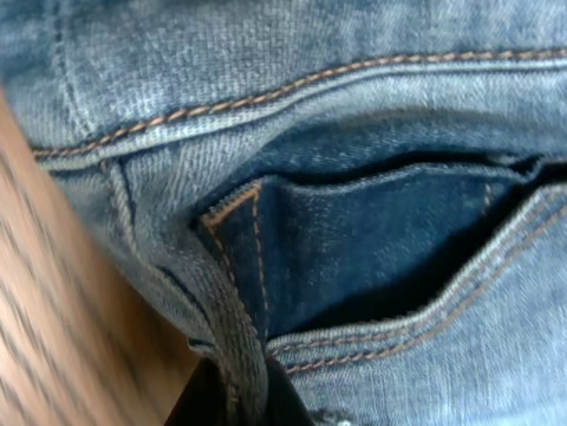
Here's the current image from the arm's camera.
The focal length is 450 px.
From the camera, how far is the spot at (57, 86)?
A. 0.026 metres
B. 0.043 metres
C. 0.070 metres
C. 0.070 metres
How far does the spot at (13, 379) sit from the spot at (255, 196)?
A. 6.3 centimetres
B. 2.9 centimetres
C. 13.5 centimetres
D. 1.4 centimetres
A. 6.3 centimetres
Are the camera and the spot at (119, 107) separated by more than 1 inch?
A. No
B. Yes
B. Yes
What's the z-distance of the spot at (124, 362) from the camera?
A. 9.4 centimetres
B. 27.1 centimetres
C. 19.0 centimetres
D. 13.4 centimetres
A. 9.4 centimetres
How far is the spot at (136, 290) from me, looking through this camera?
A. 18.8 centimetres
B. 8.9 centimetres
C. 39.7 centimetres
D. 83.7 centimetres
B. 8.9 centimetres
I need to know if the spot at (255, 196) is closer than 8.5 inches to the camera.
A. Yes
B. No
A. Yes
